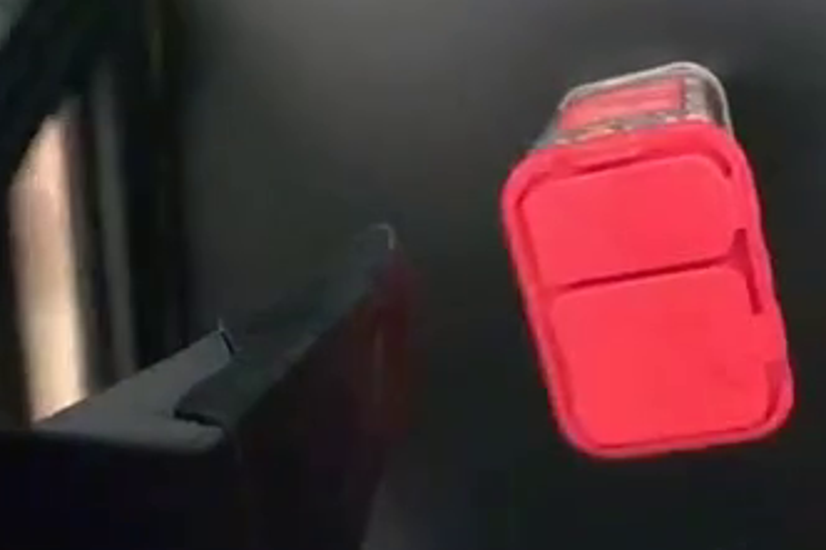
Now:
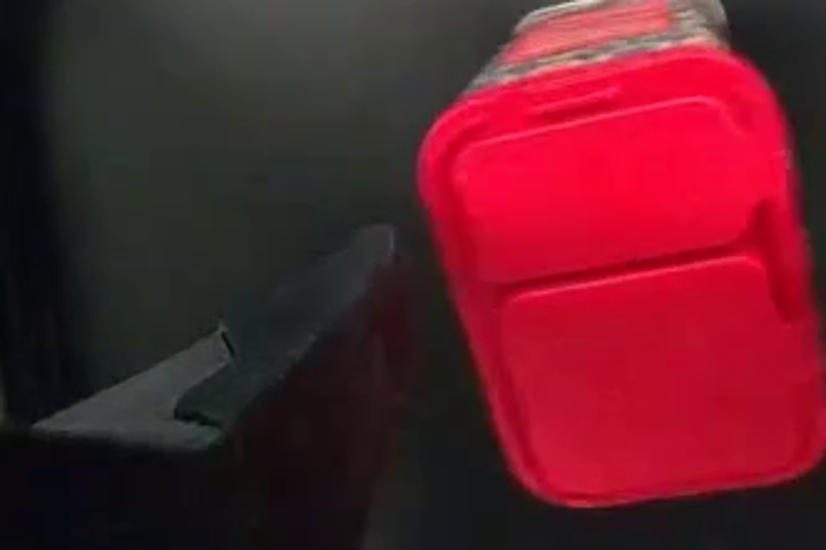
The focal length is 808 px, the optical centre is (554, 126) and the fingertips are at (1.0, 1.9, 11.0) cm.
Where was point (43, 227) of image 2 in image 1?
[178, 252]
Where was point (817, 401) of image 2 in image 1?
[781, 374]
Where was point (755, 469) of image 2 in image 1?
[739, 426]
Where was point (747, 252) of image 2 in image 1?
[729, 265]
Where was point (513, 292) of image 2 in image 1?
[565, 291]
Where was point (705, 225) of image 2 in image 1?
[699, 245]
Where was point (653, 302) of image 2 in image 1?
[662, 299]
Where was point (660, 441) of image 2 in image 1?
[668, 405]
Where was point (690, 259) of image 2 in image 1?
[688, 269]
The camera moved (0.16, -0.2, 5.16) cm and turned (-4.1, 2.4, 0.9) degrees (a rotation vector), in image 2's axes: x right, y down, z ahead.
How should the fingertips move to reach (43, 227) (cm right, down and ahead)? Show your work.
In image 1: (178, 252)
Lens distortion: small
With the camera's turn undone = (178, 252) rotated by (4.1, -2.4, -0.9) degrees = (141, 202)
Disparity in x = 141 - 43 = 98 px
Pixels from centre = 141 - 554 = -413 px
Depth = (focal length * move right - pixels from centre * move ahead) / disparity = (808 * 0.16 - (-413) * 5.16) / 98 = (129.28 - (-2131.08)) / 98 = 2260.36 / 98 = 23.1 cm
Right of the camera ≈ -14.8 cm
Down from the camera ≈ 2.9 cm
Offset = (right, down, depth) - fingertips = (-14.8, 2.9, 23.1) - (1.0, 1.9, 11.0) = (-15.8, 1.0, 12.1) cm
Between the fingers? no
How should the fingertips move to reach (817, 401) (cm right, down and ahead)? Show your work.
In image 1: (781, 374)
Lens distortion: small
With the camera's turn undone = (781, 374) rotated by (4.1, -2.4, -0.9) degrees = (744, 306)
Disparity in y = 306 - 401 = -95 px
Pixels from centre = 306 - 126 = 180 px
Depth = (focal length * move down - pixels from centre * move ahead) / disparity = (808 * (-0.2) - 180 * 5.16) / (-95) = (-161.6 - 928.8) / (-95) = -1090.4 / (-95) = 11.5 cm
Right of the camera = (x - centre x) * depth / focal length = (817 - 554) * 11.5 / 808 = 3.7 cm
Down from the camera = (y - centre y) * depth / focal length = (401 - 126) * 11.5 / 808 = 3.9 cm
Offset = (right, down, depth) - fingertips = (3.7, 3.9, 11.5) - (1.0, 1.9, 11.0) = (2.7, 2.0, 0.5) cm
Between the fingers? no
